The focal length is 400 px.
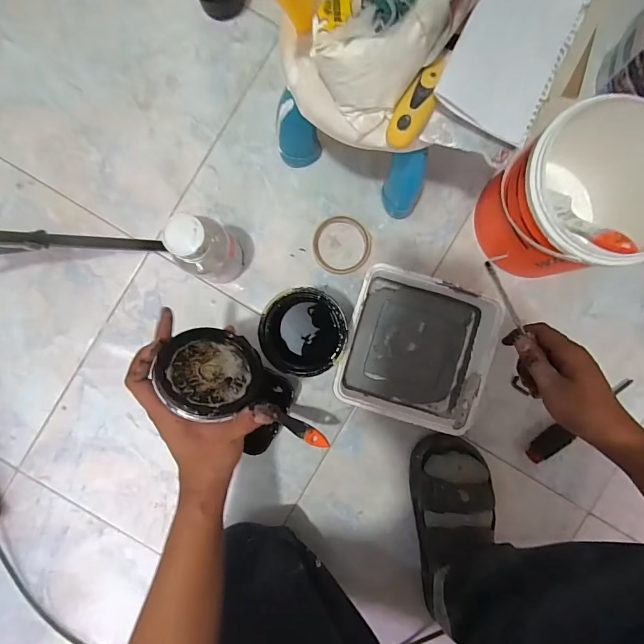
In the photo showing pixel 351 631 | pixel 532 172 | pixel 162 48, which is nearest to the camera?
pixel 532 172

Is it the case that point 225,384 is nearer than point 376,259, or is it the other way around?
point 225,384

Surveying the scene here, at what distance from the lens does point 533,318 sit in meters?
0.61

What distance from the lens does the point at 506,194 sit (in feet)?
1.66

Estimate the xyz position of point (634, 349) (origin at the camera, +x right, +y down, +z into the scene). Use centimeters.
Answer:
(47.8, 4.2, 61.5)

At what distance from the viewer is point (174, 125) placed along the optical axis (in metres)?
0.61

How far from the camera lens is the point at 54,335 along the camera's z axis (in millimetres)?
614

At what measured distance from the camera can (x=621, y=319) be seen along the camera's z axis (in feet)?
2.01

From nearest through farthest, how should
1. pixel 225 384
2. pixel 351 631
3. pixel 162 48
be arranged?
1. pixel 225 384
2. pixel 351 631
3. pixel 162 48

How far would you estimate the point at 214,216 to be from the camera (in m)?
0.61

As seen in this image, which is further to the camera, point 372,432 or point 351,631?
point 372,432

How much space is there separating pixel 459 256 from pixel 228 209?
1.178ft

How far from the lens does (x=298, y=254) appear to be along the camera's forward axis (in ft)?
2.02

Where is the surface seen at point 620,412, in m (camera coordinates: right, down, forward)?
(0.296, 0.089, 0.397)

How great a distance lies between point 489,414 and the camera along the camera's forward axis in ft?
2.02

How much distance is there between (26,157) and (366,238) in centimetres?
52.5

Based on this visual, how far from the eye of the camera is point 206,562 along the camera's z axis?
375mm

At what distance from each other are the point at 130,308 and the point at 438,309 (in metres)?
0.47

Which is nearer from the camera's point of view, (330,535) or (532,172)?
(532,172)

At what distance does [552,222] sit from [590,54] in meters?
0.39

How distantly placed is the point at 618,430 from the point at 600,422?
0.050 feet

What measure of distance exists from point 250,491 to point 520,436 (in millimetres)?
422

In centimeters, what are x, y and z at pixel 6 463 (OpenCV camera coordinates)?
(-48.2, 21.6, 61.2)
